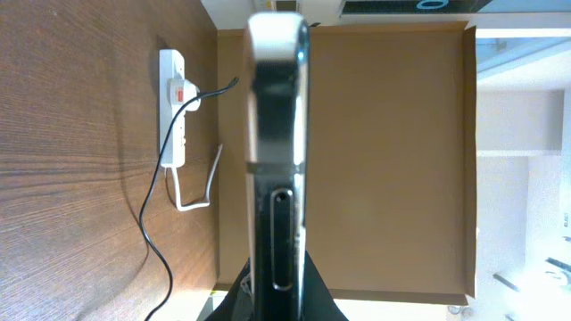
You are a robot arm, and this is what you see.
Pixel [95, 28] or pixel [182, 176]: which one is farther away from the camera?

pixel [182, 176]

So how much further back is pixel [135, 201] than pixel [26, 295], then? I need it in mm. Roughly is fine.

176 mm

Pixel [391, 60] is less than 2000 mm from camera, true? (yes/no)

yes

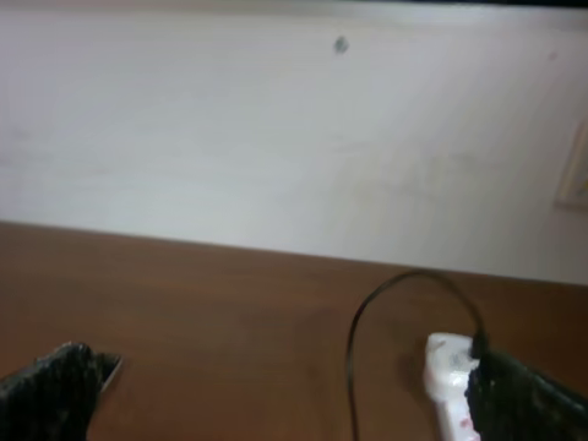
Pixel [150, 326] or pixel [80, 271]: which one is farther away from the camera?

pixel [80, 271]

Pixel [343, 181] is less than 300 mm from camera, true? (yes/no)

no

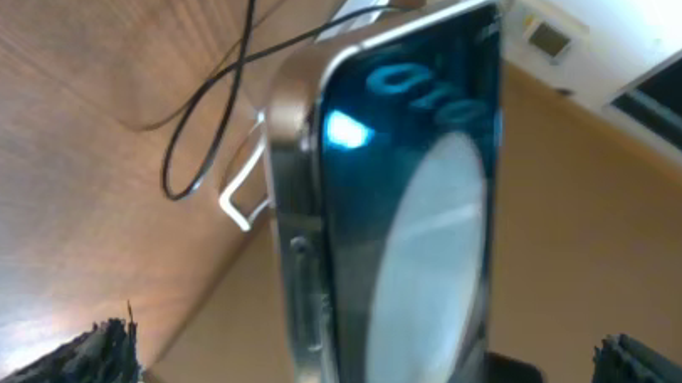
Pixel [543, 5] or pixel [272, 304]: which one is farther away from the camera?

pixel [272, 304]

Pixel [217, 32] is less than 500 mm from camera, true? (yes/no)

yes

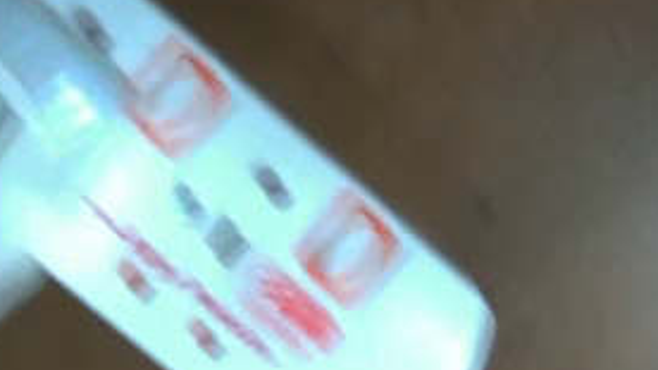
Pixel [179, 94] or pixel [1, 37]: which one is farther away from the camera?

pixel [179, 94]

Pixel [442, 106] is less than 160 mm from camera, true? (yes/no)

no

